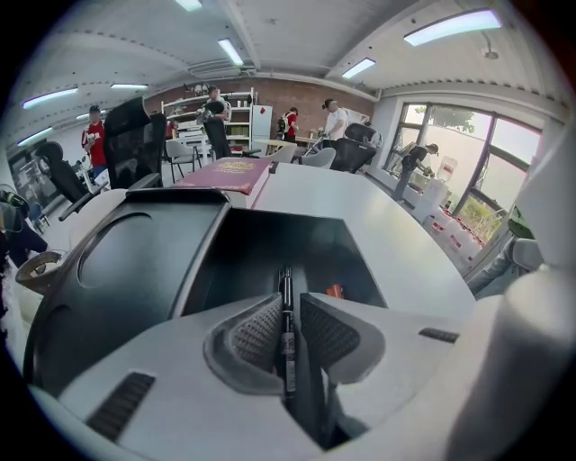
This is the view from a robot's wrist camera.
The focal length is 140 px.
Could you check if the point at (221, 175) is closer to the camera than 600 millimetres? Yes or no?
yes

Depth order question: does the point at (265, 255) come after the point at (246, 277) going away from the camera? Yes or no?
yes

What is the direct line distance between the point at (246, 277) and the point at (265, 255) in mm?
37 millimetres

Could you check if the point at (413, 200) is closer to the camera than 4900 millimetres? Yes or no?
yes

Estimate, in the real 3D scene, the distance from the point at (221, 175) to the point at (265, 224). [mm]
172 millimetres

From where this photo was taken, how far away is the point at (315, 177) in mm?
429 millimetres

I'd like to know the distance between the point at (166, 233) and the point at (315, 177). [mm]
425 millimetres

